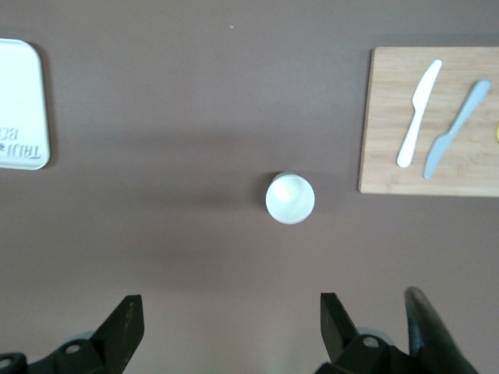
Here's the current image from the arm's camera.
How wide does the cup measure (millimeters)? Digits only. 77
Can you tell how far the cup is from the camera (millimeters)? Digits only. 508
